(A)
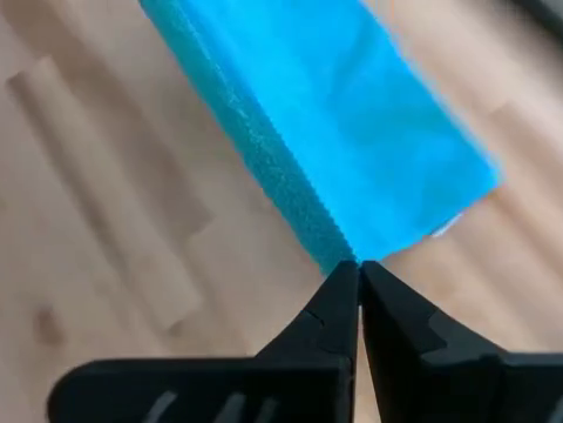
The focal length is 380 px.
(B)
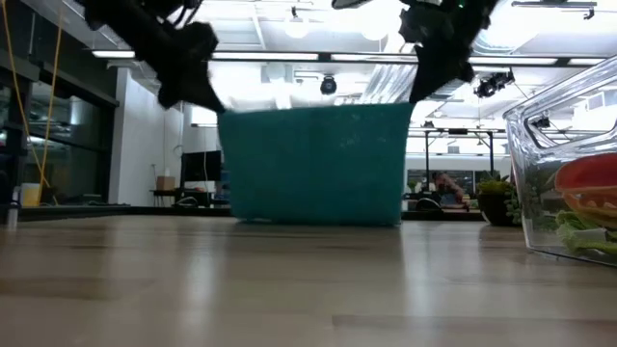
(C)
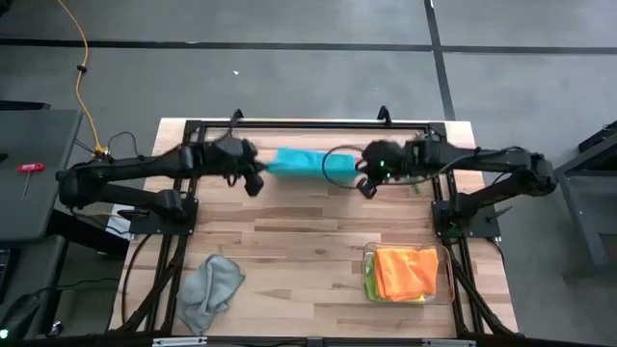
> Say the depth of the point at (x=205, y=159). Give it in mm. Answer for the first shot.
330 millimetres.
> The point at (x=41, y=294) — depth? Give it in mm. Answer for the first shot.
323 millimetres.
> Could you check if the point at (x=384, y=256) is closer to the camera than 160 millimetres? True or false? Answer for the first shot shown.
False.
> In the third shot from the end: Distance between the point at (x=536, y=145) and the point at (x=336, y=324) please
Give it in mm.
310 millimetres.
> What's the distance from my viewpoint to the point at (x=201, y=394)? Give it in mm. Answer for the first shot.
36 millimetres.
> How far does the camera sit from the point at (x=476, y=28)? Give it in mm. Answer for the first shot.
322 millimetres.
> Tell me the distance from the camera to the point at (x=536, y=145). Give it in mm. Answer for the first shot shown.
290 millimetres.
